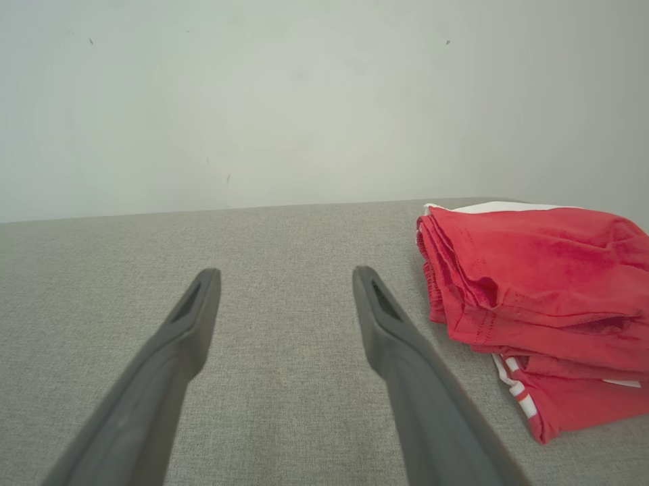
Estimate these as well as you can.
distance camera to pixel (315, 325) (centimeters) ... 25.9
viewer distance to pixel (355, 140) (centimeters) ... 62.0
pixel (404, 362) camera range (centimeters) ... 7.6
